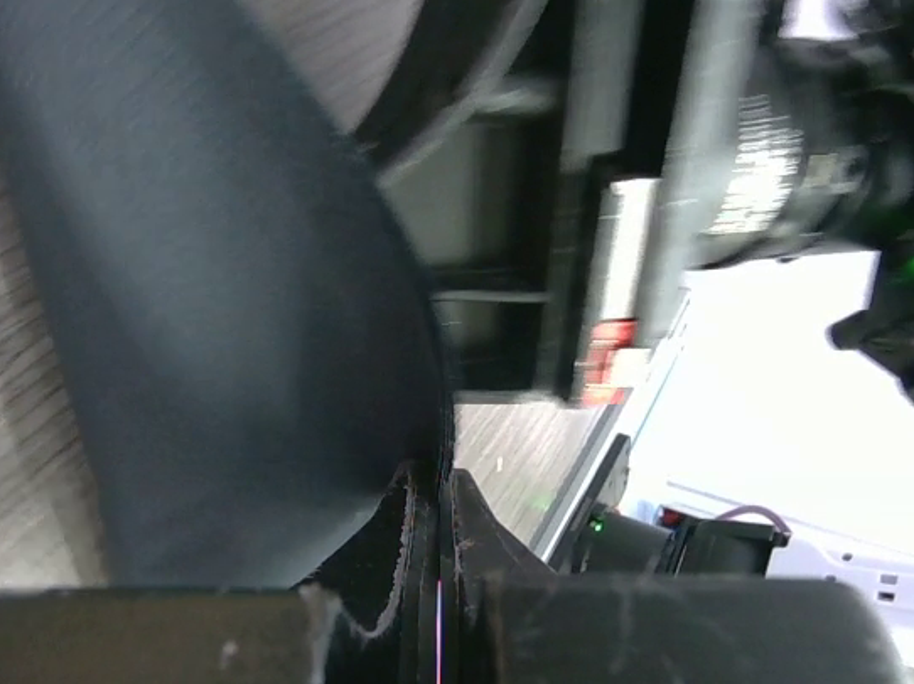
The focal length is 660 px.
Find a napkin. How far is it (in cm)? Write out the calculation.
Position in the image: (231, 290)
Opposite edges: (44, 308), (389, 214)
Apparent size = √((389 - 44)² + (308 - 214)²) = 358 px
Actual size ≈ 6.5 cm
Depth = focal length · actual size / apparent size = 660 · 6.5 / 358 = 12.0 cm
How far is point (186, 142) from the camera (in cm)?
12.8
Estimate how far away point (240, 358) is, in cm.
13.3
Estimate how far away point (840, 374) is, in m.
0.66
